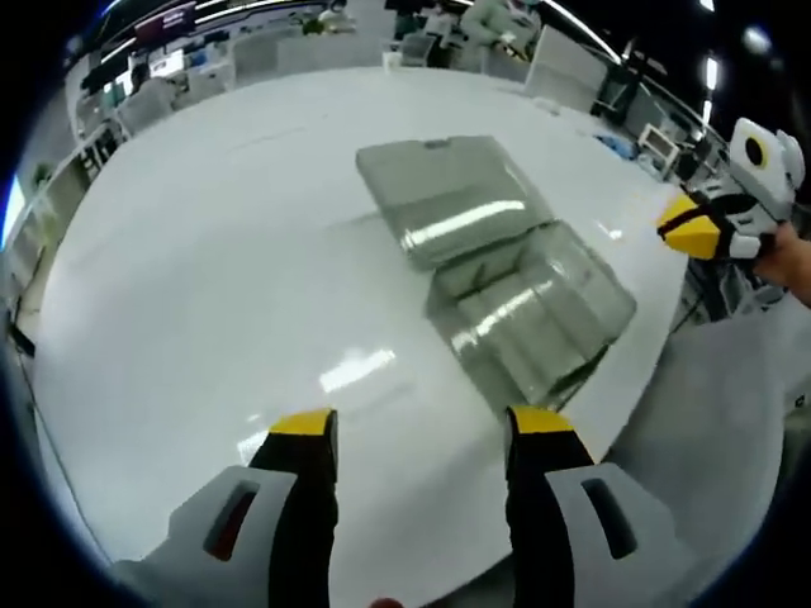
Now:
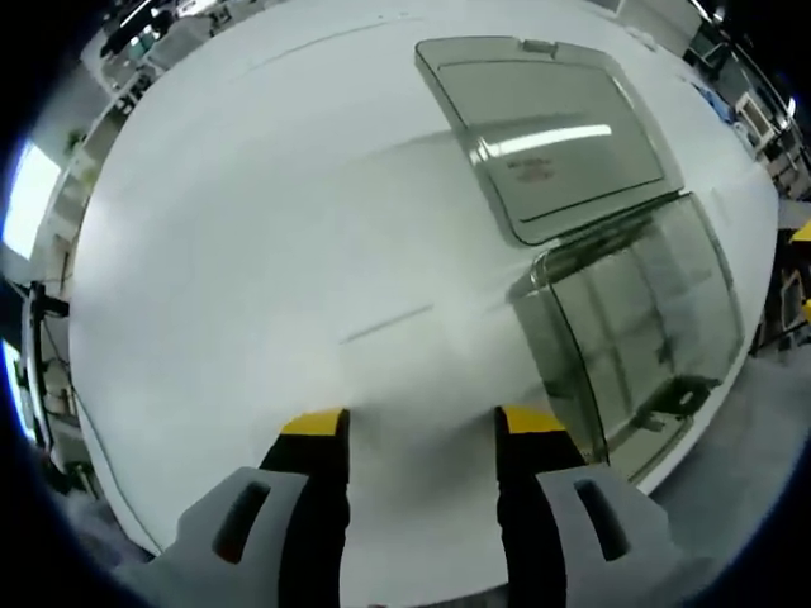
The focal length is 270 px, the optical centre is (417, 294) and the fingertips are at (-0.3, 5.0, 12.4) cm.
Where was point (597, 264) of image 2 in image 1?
[491, 287]
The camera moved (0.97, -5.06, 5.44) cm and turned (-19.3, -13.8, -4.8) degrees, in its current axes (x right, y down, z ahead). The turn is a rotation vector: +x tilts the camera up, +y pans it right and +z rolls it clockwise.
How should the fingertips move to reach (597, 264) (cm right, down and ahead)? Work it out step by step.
Match in image 1: (491, 287)
Lens distortion: too large to triangulate
Estimated depth ≈ 13.8 cm
Right of the camera ≈ 11.0 cm
Down from the camera ≈ -1.9 cm
From the fingertips = (right, down, depth) - fingertips = (11.0, -1.9, 13.8) - (-0.3, 5.0, 12.4) = (11.3, -6.9, 1.4) cm
Between the fingers? no
